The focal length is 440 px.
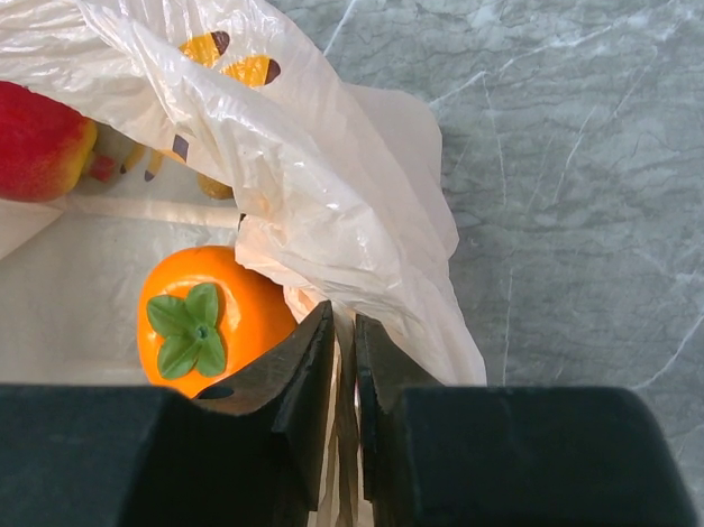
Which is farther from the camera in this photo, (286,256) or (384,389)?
(286,256)

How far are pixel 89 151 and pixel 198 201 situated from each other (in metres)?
0.071

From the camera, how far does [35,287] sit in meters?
0.307

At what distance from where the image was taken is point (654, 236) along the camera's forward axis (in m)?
0.201

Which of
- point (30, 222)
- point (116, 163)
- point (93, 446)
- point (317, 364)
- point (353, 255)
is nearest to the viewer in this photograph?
point (93, 446)

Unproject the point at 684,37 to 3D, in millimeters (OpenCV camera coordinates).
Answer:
(152, -104, 197)

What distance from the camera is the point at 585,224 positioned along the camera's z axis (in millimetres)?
209

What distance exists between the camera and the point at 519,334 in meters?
0.218

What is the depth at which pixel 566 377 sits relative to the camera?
0.212 metres

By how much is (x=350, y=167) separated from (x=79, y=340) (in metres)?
0.248

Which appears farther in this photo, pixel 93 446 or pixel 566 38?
pixel 566 38

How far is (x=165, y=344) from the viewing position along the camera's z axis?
210 millimetres

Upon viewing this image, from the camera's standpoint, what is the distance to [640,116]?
7.95 inches

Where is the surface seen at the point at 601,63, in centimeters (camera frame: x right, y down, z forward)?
(11.9, -9.6, 20.6)

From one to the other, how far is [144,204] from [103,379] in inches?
4.66

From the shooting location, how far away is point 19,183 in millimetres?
240

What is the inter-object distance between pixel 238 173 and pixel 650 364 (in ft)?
0.658
